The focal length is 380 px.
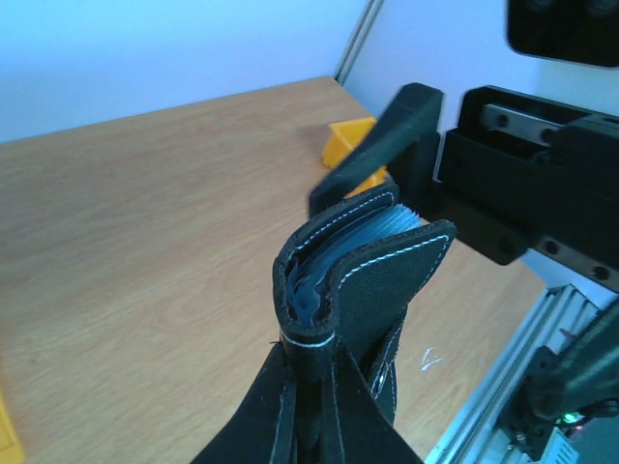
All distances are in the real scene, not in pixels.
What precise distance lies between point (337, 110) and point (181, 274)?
0.55m

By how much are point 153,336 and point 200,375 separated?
0.247 ft

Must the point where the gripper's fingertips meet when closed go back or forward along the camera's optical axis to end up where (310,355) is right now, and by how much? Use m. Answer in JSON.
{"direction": "back", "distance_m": 0.022}

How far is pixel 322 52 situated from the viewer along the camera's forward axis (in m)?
0.88

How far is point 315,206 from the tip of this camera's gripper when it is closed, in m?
0.06

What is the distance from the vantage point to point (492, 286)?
71.7cm

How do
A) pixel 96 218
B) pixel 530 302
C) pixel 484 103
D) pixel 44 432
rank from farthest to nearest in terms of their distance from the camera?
pixel 530 302
pixel 96 218
pixel 44 432
pixel 484 103

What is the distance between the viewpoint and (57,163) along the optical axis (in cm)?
55.4

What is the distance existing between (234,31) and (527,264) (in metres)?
0.77

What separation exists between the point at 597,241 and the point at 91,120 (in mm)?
686

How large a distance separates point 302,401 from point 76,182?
0.59 m

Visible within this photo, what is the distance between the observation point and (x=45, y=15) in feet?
1.51

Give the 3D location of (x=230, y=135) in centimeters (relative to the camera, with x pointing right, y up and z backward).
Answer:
(-14.3, 17.6, -71.4)

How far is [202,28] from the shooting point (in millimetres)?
620

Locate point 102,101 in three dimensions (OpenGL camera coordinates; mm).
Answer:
(-326, 205, -600)

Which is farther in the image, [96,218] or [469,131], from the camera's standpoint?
[96,218]

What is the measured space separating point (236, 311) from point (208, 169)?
0.26 m

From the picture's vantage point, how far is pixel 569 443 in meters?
0.57

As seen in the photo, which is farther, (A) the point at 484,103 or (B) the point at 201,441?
(B) the point at 201,441

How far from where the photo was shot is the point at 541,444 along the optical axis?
1.778 feet

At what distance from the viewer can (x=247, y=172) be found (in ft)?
2.21

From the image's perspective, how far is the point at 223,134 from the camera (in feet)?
2.32

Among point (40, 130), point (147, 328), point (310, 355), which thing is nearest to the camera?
point (310, 355)

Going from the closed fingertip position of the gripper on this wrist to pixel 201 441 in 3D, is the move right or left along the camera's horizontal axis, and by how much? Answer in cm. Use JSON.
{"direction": "left", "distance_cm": 11.7}

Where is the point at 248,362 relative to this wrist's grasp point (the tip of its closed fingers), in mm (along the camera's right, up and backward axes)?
(-75, -136, -387)

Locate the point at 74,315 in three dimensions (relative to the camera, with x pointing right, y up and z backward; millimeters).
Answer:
(-275, -103, -446)

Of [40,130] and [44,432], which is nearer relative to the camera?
[44,432]
